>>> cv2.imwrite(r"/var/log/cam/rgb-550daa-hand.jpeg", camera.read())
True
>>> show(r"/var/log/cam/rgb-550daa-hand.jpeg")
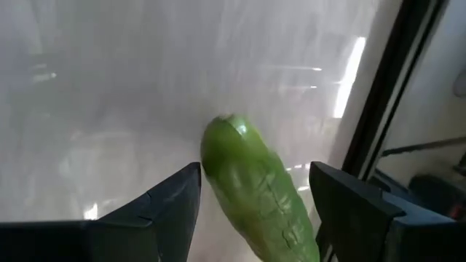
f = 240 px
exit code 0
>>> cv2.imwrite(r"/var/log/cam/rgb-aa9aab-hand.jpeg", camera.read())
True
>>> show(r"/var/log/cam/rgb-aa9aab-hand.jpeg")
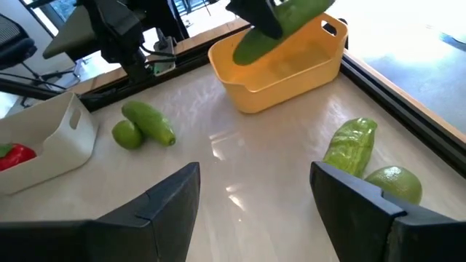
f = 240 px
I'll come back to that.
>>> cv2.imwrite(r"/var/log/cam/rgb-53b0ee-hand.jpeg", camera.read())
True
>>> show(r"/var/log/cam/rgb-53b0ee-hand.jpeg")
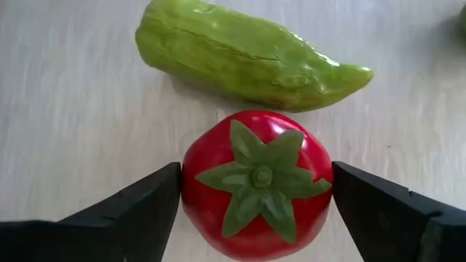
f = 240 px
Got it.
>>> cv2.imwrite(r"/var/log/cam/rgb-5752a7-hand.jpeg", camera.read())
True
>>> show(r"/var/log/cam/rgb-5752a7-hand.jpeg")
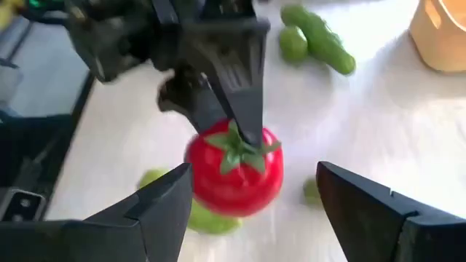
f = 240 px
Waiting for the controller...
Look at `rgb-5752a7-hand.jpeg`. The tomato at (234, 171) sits 14.2 centimeters from the camera.
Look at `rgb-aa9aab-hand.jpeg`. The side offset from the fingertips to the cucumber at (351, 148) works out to 11.4 centimeters to the right.
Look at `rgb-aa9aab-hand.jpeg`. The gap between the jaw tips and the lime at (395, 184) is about 17.9 centimeters.
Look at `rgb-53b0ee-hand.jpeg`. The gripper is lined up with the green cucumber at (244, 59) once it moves 0.7 centimeters to the left and 4.8 centimeters up.
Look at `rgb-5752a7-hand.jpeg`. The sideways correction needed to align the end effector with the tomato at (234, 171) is 1.2 centimeters to the left.
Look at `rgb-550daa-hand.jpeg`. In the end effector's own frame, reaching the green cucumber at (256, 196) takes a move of 0.1 centimeters to the left, 1.3 centimeters down and 0.1 centimeters back.
